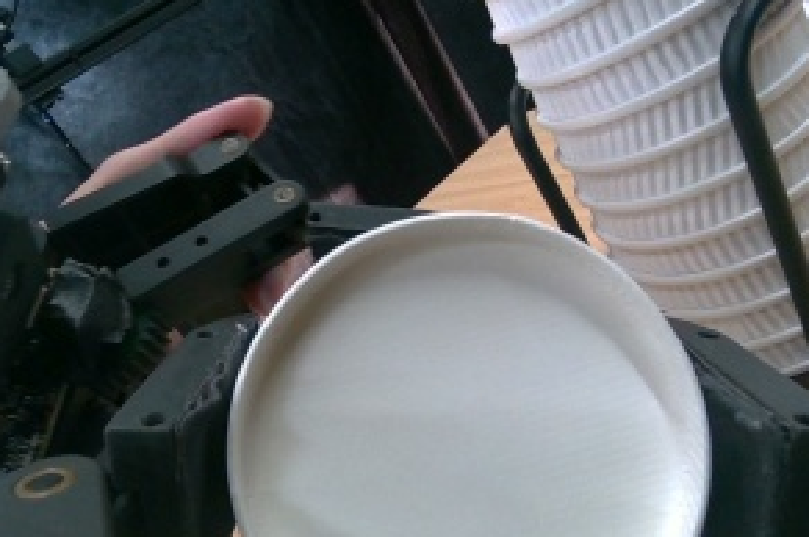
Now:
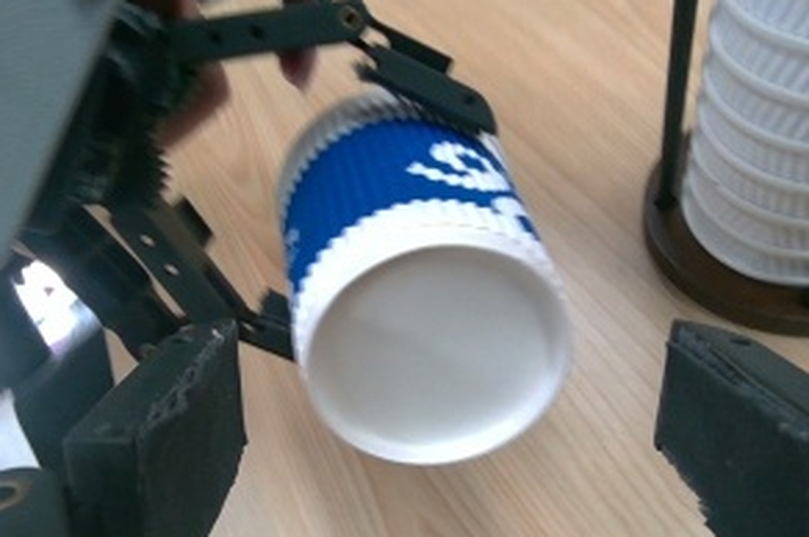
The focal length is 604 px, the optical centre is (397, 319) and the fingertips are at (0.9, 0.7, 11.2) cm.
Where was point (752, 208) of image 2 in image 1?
[709, 314]
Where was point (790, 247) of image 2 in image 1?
[767, 333]
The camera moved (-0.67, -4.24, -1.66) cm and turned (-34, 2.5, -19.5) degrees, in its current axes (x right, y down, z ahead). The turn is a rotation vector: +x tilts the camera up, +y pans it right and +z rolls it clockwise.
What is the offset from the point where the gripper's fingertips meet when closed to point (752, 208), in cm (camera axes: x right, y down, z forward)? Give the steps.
Match in image 1: (709, 314)
Lens distortion: small
Corrected for the turn = (709, 314) rotated by (34, -2.5, 19.5) degrees = (765, 46)
Disparity in y = 46 - 208 = -162 px
Pixels from centre = 46 - 319 = -273 px
Depth = (focal length * move down - pixels from centre * move ahead) / disparity = (604 * (-4.24) - (-273) * (-1.66)) / (-162) = (-2560.96 - 453.18) / (-162) = -3014.14 / (-162) = 18.6 cm
Right of the camera = (x - centre x) * depth / focal length = (752 - 397) * 18.6 / 604 = 10.9 cm
Down from the camera = (y - centre y) * depth / focal length = (208 - 319) * 18.6 / 604 = -3.4 cm
From the fingertips = (right, down, depth) - fingertips = (10.9, -3.4, 18.6) - (0.9, 0.7, 11.2) = (10.0, -4.1, 7.4) cm
Would closing now pinch that exact spot? no
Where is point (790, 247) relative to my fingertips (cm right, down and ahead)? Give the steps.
Match in image 1: (767, 333)
Lens distortion: small
Corrected for the turn = (767, 333) rotated by (34, -2.5, 19.5) degrees = (806, 89)
Disparity in y = 89 - 247 = -158 px
Pixels from centre = 89 - 319 = -230 px
Depth = (focal length * move down - pixels from centre * move ahead) / disparity = (604 * (-4.24) - (-230) * (-1.66)) / (-158) = (-2560.96 - 381.8) / (-158) = -2942.76 / (-158) = 18.6 cm
Right of the camera = (x - centre x) * depth / focal length = (790 - 397) * 18.6 / 604 = 12.1 cm
Down from the camera = (y - centre y) * depth / focal length = (247 - 319) * 18.6 / 604 = -2.2 cm
From the fingertips = (right, down, depth) - fingertips = (12.1, -2.2, 18.6) - (0.9, 0.7, 11.2) = (11.2, -2.9, 7.4) cm
Would closing now pinch that exact spot? no
